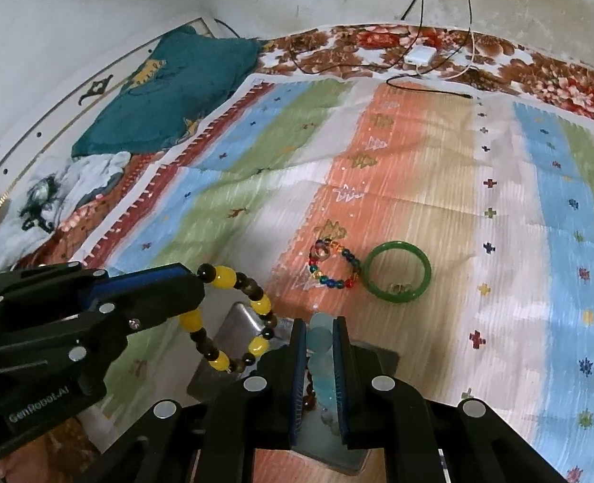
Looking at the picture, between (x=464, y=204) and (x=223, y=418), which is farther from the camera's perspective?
(x=464, y=204)

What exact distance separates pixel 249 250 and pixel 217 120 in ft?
1.44

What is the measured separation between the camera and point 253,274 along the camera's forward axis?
330 millimetres

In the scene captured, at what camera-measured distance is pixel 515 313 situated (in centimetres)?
22.5

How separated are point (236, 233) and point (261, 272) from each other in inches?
3.12

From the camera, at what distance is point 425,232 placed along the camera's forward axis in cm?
31.6

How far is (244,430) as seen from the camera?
5.9 centimetres

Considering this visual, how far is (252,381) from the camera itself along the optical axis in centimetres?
7.8

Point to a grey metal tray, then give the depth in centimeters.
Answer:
(244, 323), 23.8 centimeters

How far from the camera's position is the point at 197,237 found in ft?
1.29

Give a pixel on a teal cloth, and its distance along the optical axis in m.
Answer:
[173, 85], 0.664 m

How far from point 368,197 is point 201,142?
16.16 inches

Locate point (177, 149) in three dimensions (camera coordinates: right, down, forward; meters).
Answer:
(-0.270, -0.206, 0.597)

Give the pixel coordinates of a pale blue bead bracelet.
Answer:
[322,366]

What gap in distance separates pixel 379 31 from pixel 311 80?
366 millimetres

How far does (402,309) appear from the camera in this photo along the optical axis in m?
0.27

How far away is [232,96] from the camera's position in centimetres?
72.9

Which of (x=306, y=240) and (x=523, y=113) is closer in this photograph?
(x=306, y=240)

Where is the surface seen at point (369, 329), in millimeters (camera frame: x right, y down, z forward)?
(68, 83, 261)
